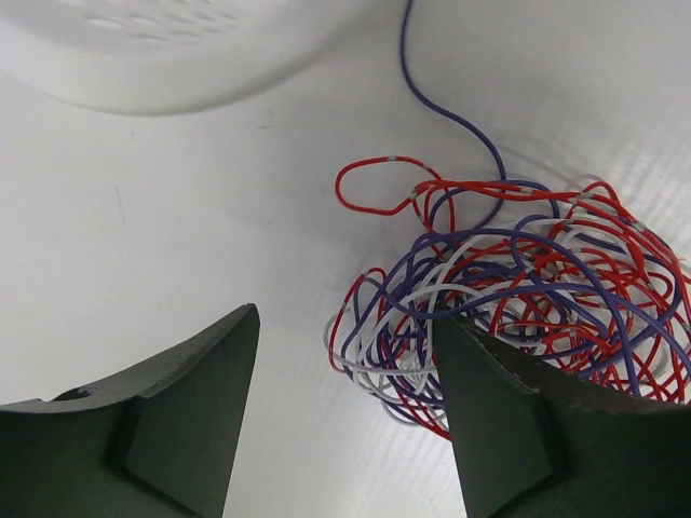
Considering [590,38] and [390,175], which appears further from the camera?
[390,175]

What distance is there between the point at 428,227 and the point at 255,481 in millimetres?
191

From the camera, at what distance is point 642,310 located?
0.136 m

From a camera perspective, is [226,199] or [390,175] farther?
[226,199]

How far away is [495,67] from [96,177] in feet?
0.606

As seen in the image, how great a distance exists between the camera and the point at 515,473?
7.5 centimetres

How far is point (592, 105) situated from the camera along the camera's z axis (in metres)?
0.128

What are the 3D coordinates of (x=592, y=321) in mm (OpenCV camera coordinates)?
(89, 17, 142)

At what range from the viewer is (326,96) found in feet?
0.507

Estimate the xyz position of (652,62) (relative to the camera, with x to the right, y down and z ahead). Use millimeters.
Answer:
(93, -61, 119)

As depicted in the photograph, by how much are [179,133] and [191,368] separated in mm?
127

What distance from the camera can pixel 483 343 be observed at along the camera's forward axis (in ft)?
0.338

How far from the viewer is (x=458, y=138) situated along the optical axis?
0.145 metres

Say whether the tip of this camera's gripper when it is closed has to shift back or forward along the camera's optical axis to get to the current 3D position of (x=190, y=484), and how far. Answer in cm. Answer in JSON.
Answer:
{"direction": "back", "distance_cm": 6.0}

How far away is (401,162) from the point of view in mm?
154

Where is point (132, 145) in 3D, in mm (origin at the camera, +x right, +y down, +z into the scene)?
(-91, -57, 193)

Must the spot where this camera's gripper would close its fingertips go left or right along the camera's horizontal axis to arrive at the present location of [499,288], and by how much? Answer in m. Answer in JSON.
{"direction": "right", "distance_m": 0.060}

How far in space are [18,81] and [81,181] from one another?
0.052 metres

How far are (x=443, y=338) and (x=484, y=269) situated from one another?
0.033 meters

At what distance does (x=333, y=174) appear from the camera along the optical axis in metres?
0.165

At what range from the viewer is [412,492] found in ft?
0.703

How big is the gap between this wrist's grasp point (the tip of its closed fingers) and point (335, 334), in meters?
0.045

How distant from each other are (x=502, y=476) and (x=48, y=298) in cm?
27.1

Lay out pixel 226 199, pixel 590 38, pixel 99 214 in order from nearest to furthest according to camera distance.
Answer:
1. pixel 590 38
2. pixel 226 199
3. pixel 99 214

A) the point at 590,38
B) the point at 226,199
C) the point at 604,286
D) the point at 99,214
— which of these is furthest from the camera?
the point at 99,214

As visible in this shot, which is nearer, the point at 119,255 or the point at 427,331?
the point at 427,331

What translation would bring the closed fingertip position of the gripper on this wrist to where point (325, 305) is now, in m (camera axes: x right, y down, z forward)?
(-0.002, -0.001, 0.040)
